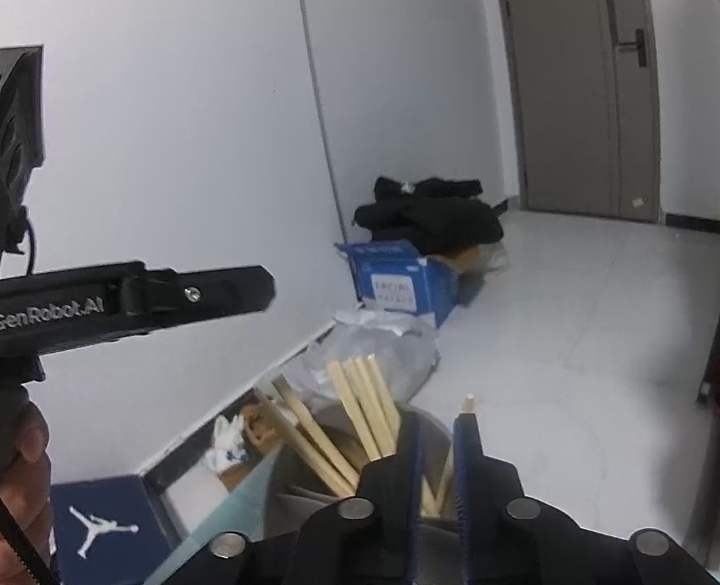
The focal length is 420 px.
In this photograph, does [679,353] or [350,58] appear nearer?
[679,353]

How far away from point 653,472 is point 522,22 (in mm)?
2365

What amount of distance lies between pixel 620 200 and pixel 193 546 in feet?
8.23

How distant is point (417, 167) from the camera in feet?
5.65

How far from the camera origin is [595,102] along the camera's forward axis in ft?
6.19

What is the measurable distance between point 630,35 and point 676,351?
68.13 inches

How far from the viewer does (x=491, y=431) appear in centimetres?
94.1

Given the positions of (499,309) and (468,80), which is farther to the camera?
(468,80)

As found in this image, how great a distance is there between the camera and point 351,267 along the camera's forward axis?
4.854 ft

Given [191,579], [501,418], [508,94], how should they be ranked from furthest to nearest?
1. [508,94]
2. [501,418]
3. [191,579]

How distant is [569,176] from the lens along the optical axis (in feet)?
7.22

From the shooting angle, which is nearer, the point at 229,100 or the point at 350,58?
the point at 229,100

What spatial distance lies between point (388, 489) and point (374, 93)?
1587 millimetres

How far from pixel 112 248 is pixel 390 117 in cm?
112.4

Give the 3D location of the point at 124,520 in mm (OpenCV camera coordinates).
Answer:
(-534, 465, 699)

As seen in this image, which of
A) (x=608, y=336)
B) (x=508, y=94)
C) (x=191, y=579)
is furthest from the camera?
(x=508, y=94)

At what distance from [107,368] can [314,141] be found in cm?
89.5

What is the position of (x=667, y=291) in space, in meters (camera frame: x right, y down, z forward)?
(1.170, -0.020, 1.296)

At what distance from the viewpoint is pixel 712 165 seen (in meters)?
1.56

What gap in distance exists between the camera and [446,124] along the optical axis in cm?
186.1

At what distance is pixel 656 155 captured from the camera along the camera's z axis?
177.5 centimetres

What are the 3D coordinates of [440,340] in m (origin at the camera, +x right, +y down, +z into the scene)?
(0.264, 0.157, 1.353)

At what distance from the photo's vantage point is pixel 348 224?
1453mm
